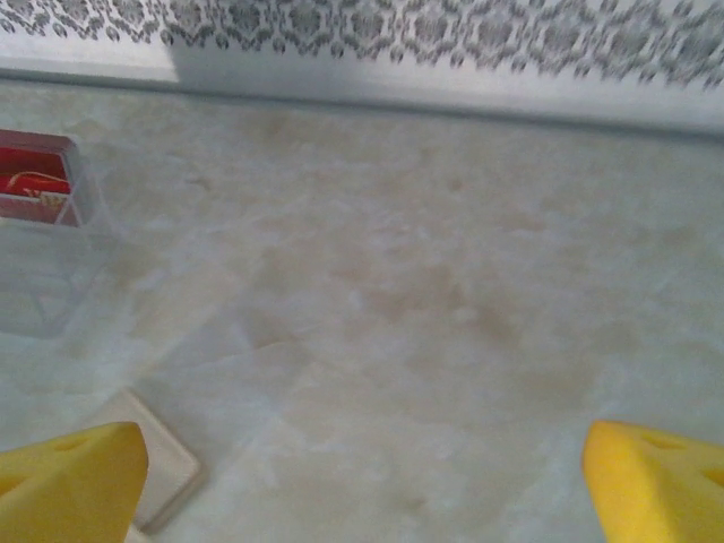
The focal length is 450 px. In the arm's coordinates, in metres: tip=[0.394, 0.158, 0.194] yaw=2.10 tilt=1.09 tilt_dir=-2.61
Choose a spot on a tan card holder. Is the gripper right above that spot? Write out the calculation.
Tan card holder: pixel (158, 457)
Where the gripper would land: (370, 540)
Error right in the picture ≈ -0.118 m
Error up in the picture ≈ 0.039 m
Picture right, in the arm's axes = (cos(yaw), sin(yaw)) = (cos(2.10), sin(2.10)) = (-0.505, 0.863)
Picture up, in the arm's axes = (-sin(yaw), cos(yaw)) = (-0.863, -0.505)
Move = error right × picture right + error up × picture up = -0.118 × (-0.505, 0.863) + 0.039 × (-0.863, -0.505) = (0.026, -0.122) m
Goal = tip + move = (0.394, 0.158) + (0.026, -0.122) = (0.420, 0.036) m
Length of the move = √(0.026² + (-0.122)²) = 0.125 m
Lined up (within 0.02 m)? 0.125 ≥ 0.02, so no
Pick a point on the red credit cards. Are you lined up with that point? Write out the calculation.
Red credit cards: pixel (36, 178)
Where the gripper would land: (370, 540)
Error right in the picture ≈ -0.230 m
Error up in the picture ≈ 0.215 m
Picture right, in the arm's axes = (cos(yaw), sin(yaw)) = (cos(2.10), sin(2.10)) = (-0.505, 0.863)
Picture up, in the arm's axes = (-sin(yaw), cos(yaw)) = (-0.863, -0.505)
Move = error right × picture right + error up × picture up = -0.230 × (-0.505, 0.863) + 0.215 × (-0.863, -0.505) = (-0.069, -0.307) m
Goal = tip + move = (0.394, 0.158) + (-0.069, -0.307) = (0.325, -0.149) m
Length of the move = √((-0.069)² + (-0.307)²) = 0.315 m
Lined up (within 0.02 m)? 0.315 ≥ 0.02, so no
